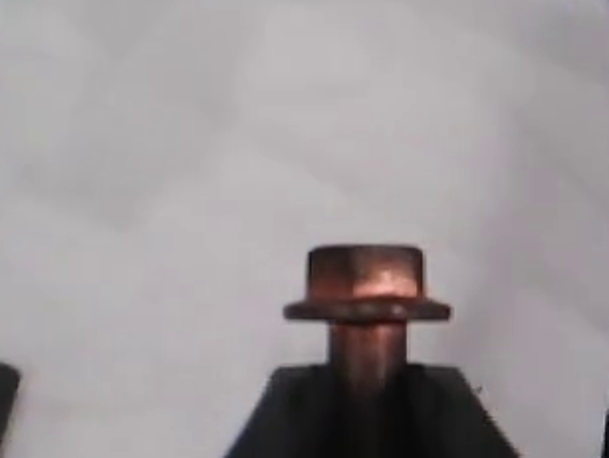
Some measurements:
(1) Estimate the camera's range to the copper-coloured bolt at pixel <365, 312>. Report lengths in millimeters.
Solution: 109
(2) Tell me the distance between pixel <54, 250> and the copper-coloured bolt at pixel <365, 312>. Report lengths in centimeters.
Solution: 34.6
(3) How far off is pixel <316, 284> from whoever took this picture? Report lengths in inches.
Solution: 4.5
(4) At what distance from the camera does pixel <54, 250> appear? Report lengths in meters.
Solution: 0.435
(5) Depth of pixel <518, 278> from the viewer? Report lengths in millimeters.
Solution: 524
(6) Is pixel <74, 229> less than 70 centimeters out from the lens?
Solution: yes
